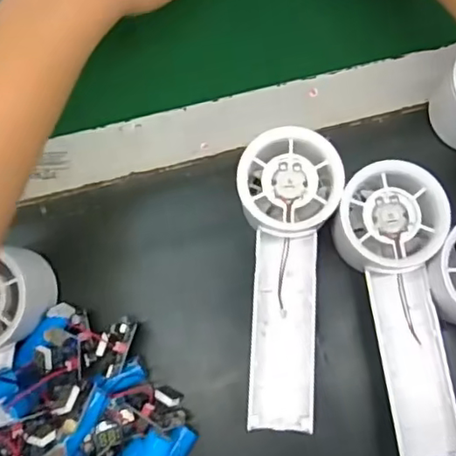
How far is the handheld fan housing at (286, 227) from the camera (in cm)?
32.7
